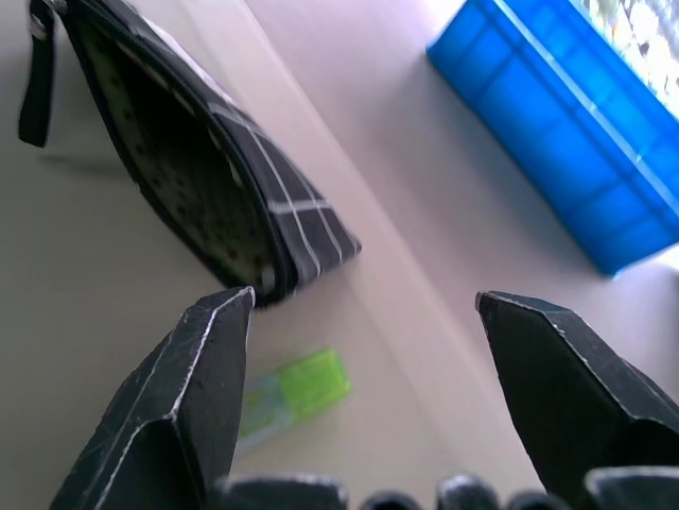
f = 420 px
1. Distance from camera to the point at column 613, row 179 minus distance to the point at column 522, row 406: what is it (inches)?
approx. 10.9 in
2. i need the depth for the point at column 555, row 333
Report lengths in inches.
approx. 2.8 in
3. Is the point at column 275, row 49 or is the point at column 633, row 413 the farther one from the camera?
the point at column 275, row 49
